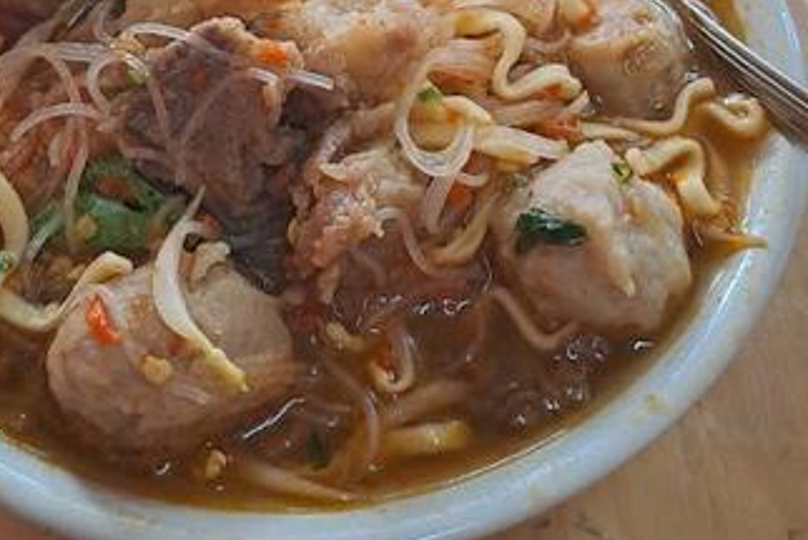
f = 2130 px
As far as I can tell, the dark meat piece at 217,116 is 39.2 centimeters from the camera.
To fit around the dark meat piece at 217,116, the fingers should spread 2.9 centimeters.
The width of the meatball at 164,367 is 4.2 centimeters.
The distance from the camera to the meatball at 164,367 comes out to 36.7 centimeters.
